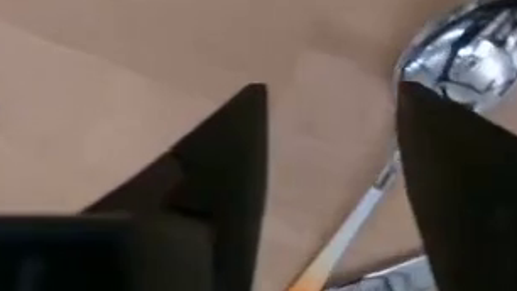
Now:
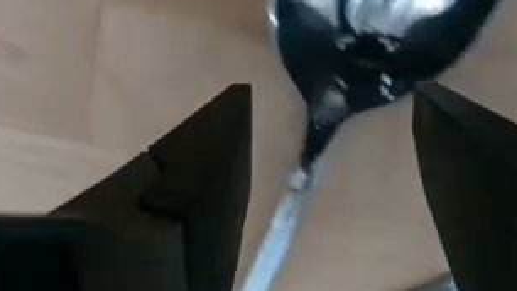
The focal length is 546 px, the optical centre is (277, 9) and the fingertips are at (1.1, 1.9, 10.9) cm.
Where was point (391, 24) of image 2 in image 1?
[469, 80]
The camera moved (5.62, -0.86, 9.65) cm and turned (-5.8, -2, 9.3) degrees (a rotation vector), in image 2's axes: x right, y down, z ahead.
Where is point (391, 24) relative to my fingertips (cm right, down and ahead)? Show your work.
In image 1: (469, 80)
Lens distortion: small
With the camera's turn undone = (469, 80) rotated by (5.8, 2, -9.3) degrees = (494, -9)
Shift in x = 494 − 391 = 103 px
Pixels from centre = 494 − 277 = 217 px
Depth = (focal length × move right − pixels from centre × move ahead) / shift = (546 × 5.62 − 217 × 9.65) / 103 = (3068.52 − 2094.05) / 103 = 974.47 / 103 = 9.5 cm
Right of the camera = (x − centre x) × depth / focal length = (391 − 277) × 9.5 / 546 = 2.0 cm
Down from the camera = (y − centre y) × depth / focal length = (24 − 9) × 9.5 / 546 = 0.3 cm
Offset = (right, down, depth) − fingertips = (2.0, 0.3, 9.5) − (1.1, 1.9, 10.9) = (0.9, -1.6, -1.4) cm
Would closing now pinch that exact spot? no
